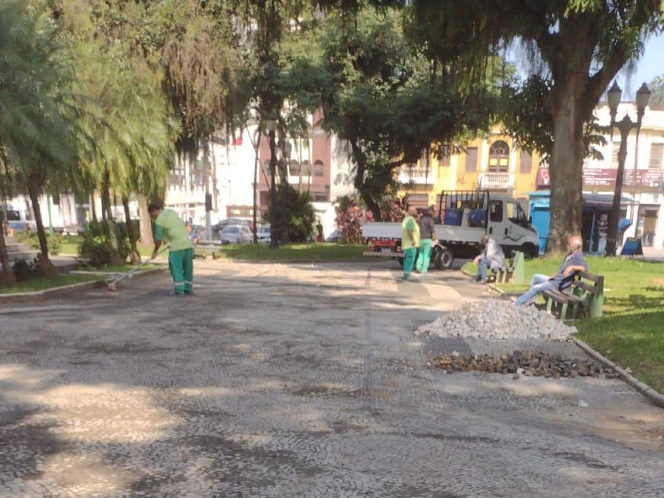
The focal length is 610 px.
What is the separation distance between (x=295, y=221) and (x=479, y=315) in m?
22.9

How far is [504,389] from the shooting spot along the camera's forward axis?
19.4 feet

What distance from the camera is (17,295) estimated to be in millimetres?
10677

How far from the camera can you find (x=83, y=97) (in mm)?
12331

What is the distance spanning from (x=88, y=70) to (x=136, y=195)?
15.4 feet

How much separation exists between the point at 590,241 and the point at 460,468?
28665 millimetres

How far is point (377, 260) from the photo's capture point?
897 inches

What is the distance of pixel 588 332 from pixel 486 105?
14719 mm

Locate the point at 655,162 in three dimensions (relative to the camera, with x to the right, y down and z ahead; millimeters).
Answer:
(23609, -6306, 44443)

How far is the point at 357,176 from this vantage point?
26902mm

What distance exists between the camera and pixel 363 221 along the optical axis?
3449 centimetres

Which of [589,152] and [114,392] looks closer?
[114,392]

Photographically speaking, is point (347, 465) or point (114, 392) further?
point (114, 392)

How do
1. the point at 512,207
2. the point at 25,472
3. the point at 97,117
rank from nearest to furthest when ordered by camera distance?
the point at 25,472 < the point at 97,117 < the point at 512,207

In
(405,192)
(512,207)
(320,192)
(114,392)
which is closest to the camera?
(114,392)

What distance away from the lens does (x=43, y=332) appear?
764 centimetres

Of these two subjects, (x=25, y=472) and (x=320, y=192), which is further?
(x=320, y=192)

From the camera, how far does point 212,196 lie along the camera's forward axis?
186ft

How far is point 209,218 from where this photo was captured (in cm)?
4141

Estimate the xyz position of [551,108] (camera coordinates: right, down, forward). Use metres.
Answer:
(6.24, -3.99, 17.37)

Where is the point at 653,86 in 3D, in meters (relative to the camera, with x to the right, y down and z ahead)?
(27.07, -13.70, 51.27)

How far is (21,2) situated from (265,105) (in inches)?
565

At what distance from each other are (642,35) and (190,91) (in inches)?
564
